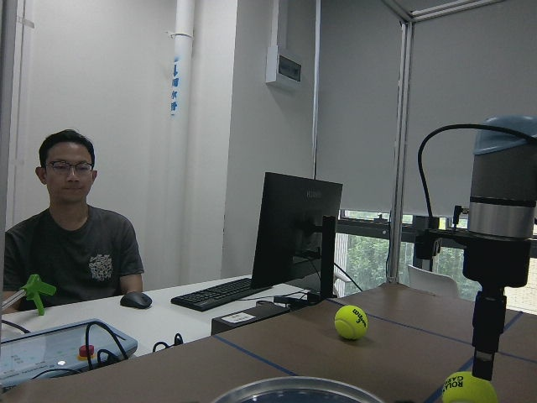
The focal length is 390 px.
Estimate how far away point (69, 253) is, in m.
1.350
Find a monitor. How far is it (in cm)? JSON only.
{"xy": [295, 203], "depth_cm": 115.8}
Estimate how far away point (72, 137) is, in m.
1.325
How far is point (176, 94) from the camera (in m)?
2.519
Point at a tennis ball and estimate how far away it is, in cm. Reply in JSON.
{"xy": [351, 322], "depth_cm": 79.4}
